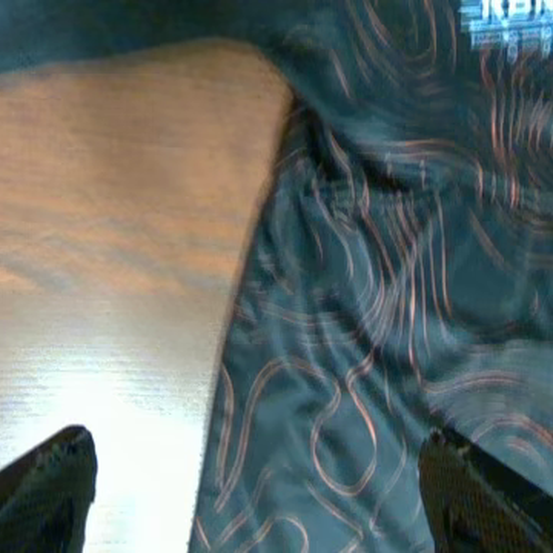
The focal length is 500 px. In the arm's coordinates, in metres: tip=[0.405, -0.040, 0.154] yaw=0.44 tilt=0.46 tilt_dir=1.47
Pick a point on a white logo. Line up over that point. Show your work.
White logo: pixel (519, 25)
Spot straight below the gripper: (177, 322)
Offset right in the image ~ 0.191 m
Offset up in the image ~ 0.166 m
Image right, in the arm's axes = (cos(yaw), sin(yaw)) = (cos(0.44), sin(0.44)) = (0.905, 0.426)
Image up, in the arm's axes = (-sin(yaw), cos(yaw)) = (-0.426, 0.905)
Move = offset right * image right + offset up * image up = 0.191 * (0.905, 0.426) + 0.166 * (-0.426, 0.905) = (0.102, 0.232) m
New position = tip + move = (0.405, -0.040) + (0.102, 0.232) = (0.507, 0.192) m
Distance to move = sqrt(0.102**2 + 0.232**2) = 0.253 m
Already lined up (within 0.02 m)? 0.253 >= 0.02, so no
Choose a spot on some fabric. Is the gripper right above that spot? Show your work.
Fabric: pixel (495, 289)
Spot straight below the gripper: (177, 322)
Offset right in the image ~ 0.185 m
Offset up in the image ~ 0.016 m
Image right, in the arm's axes = (cos(yaw), sin(yaw)) = (cos(0.44), sin(0.44)) = (0.905, 0.426)
Image up, in the arm's axes = (-sin(yaw), cos(yaw)) = (-0.426, 0.905)
Move = offset right * image right + offset up * image up = 0.185 * (0.905, 0.426) + 0.016 * (-0.426, 0.905) = (0.161, 0.093) m
New position = tip + move = (0.405, -0.040) + (0.161, 0.093) = (0.566, 0.053) m
Distance to move = sqrt(0.161**2 + 0.093**2) = 0.186 m
Lined up (within 0.02 m)? 0.186 >= 0.02, so no
